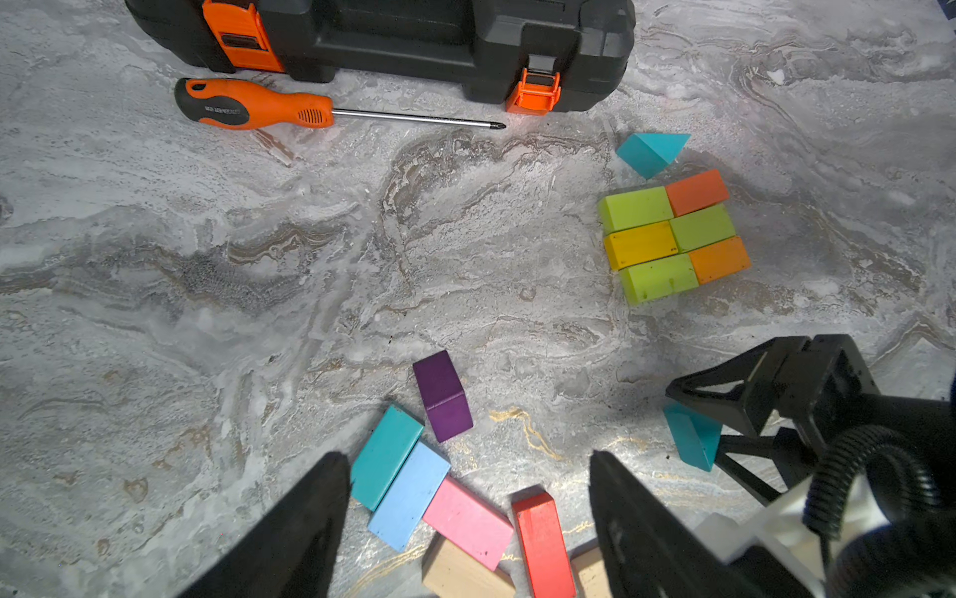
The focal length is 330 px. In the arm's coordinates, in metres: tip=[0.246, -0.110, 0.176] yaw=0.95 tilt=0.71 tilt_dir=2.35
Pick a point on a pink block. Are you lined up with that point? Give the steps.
Pink block: pixel (479, 530)
Where the gripper would land if lowered vertically: (441, 409)
Offset right in the picture ≈ 0.030 m
Offset up in the picture ≈ -0.078 m
Picture right, in the arm's axes = (cos(yaw), sin(yaw)) = (cos(0.95), sin(0.95)) = (0.582, 0.813)
Picture up, in the arm's axes = (-sin(yaw), cos(yaw)) = (-0.813, 0.582)
Move = offset right × picture right + offset up × picture up = 0.030 × (0.582, 0.813) + (-0.078) × (-0.813, 0.582) = (0.081, -0.021) m
New position = tip + move = (0.246, -0.110) + (0.081, -0.021) = (0.327, -0.131) m
Length of the move = √(0.081² + (-0.021)²) = 0.084 m
Lined up (within 0.02 m)? 0.084 ≥ 0.02, so no
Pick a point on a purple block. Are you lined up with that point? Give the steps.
Purple block: pixel (439, 384)
Where the gripper would land if lowered vertically: (441, 409)
Offset right in the picture ≈ -0.001 m
Offset up in the picture ≈ 0.015 m
Picture right, in the arm's axes = (cos(yaw), sin(yaw)) = (cos(0.95), sin(0.95)) = (0.582, 0.813)
Picture up, in the arm's axes = (-sin(yaw), cos(yaw)) = (-0.813, 0.582)
Move = offset right × picture right + offset up × picture up = -0.001 × (0.582, 0.813) + 0.015 × (-0.813, 0.582) = (-0.013, 0.008) m
New position = tip + move = (0.246, -0.110) + (-0.013, 0.008) = (0.233, -0.102) m
Length of the move = √((-0.013)² + 0.008²) = 0.015 m
Lined up (within 0.02 m)? 0.015 < 0.02, so yes
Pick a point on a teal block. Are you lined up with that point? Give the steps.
Teal block: pixel (390, 445)
Where the gripper would land if lowered vertically: (441, 409)
Offset right in the picture ≈ -0.035 m
Offset up in the picture ≈ -0.024 m
Picture right, in the arm's axes = (cos(yaw), sin(yaw)) = (cos(0.95), sin(0.95)) = (0.582, 0.813)
Picture up, in the arm's axes = (-sin(yaw), cos(yaw)) = (-0.813, 0.582)
Move = offset right × picture right + offset up × picture up = -0.035 × (0.582, 0.813) + (-0.024) × (-0.813, 0.582) = (-0.001, -0.042) m
New position = tip + move = (0.246, -0.110) + (-0.001, -0.042) = (0.245, -0.152) m
Length of the move = √((-0.001)² + (-0.042)²) = 0.042 m
Lined up (within 0.02 m)? 0.042 ≥ 0.02, so no
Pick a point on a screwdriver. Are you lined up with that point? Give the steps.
Screwdriver: pixel (237, 104)
Where the gripper would land if lowered vertically: (441, 409)
Offset right in the picture ≈ -0.157 m
Offset up in the picture ≈ 0.206 m
Picture right, in the arm's axes = (cos(yaw), sin(yaw)) = (cos(0.95), sin(0.95)) = (0.582, 0.813)
Picture up, in the arm's axes = (-sin(yaw), cos(yaw)) = (-0.813, 0.582)
Move = offset right × picture right + offset up × picture up = -0.157 × (0.582, 0.813) + 0.206 × (-0.813, 0.582) = (-0.259, -0.008) m
New position = tip + move = (0.246, -0.110) + (-0.259, -0.008) = (-0.013, -0.118) m
Length of the move = √((-0.259)² + (-0.008)²) = 0.259 m
Lined up (within 0.02 m)? 0.259 ≥ 0.02, so no
